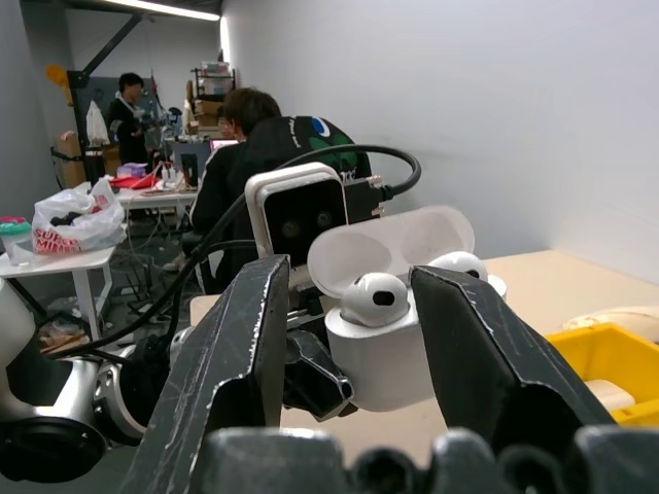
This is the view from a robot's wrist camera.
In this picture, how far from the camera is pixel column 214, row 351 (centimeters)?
6.1cm
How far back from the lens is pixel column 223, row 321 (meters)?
0.066m
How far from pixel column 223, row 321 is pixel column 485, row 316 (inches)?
1.7in
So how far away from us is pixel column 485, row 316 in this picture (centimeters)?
6.8cm
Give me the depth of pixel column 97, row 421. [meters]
0.271m
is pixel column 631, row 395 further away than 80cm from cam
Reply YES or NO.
NO
